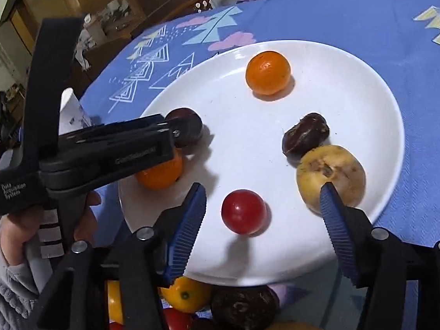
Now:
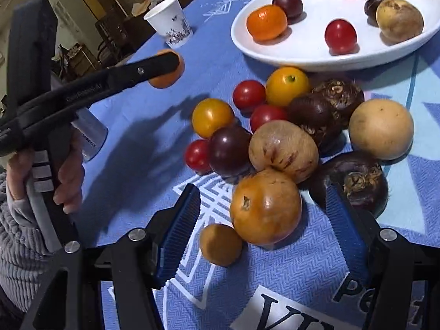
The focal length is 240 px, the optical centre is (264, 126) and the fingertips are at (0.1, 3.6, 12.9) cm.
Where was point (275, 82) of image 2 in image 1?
[170, 295]
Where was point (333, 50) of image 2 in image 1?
[235, 231]
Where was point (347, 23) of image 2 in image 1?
[252, 197]
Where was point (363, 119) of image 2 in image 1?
out of view
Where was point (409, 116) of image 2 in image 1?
out of view
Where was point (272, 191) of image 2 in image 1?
out of view
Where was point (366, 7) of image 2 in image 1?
[285, 148]
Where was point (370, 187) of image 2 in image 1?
out of view
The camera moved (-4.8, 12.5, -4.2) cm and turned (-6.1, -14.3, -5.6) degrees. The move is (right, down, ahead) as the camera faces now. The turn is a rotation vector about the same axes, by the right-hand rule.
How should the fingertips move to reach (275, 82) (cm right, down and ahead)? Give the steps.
In image 1: (170, 295)
Lens distortion: too large to triangulate
Estimated depth ≈ 18.5 cm
Right of the camera = (x − centre x) × depth / focal length = (275 − 264) × 18.5 / 240 = 0.8 cm
Down from the camera = (y − centre y) × depth / focal length = (82 − 126) × 18.5 / 240 = -3.4 cm
From the fingertips = (right, down, depth) − fingertips = (0.8, -3.4, 18.5) − (0.1, 3.6, 12.9) = (0.7, -7.0, 5.6) cm
Would closing now pinch that exact spot? no
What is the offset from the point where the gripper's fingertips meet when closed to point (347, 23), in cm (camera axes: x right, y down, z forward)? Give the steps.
In image 1: (252, 197)
Lens distortion: too large to triangulate
Estimated depth ≈ 19.0 cm
Right of the camera ≈ 7.4 cm
Down from the camera ≈ -9.1 cm
From the fingertips = (right, down, depth) − fingertips = (7.4, -9.1, 19.0) − (0.1, 3.6, 12.9) = (7.3, -12.7, 6.1) cm
Would closing now pinch that exact spot? no
